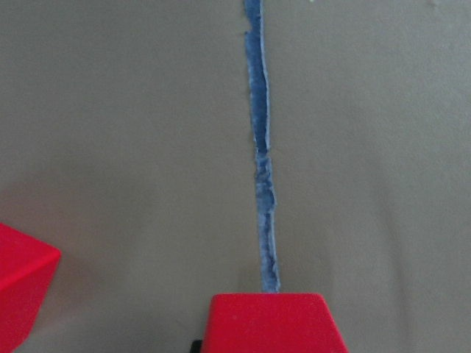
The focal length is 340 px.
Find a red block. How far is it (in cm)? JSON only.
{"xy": [246, 323], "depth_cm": 11.2}
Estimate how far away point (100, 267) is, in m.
0.16
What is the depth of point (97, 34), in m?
0.16
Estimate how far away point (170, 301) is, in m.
0.17
